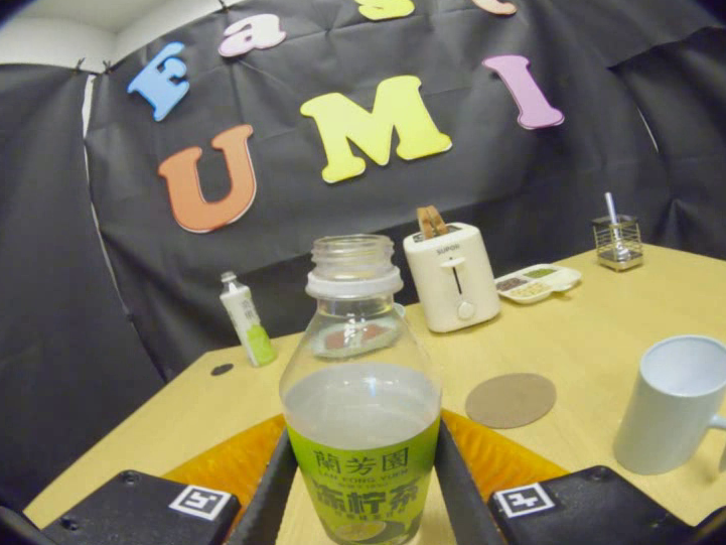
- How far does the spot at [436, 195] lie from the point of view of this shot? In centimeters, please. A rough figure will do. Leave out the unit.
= 75
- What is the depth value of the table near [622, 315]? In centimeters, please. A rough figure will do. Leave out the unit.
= 34
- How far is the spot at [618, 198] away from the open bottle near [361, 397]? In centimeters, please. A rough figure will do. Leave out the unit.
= 103
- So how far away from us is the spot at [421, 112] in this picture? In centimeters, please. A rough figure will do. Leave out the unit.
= 75
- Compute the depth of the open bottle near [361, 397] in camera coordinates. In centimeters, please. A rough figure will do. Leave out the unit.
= 10
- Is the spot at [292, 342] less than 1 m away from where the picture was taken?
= yep
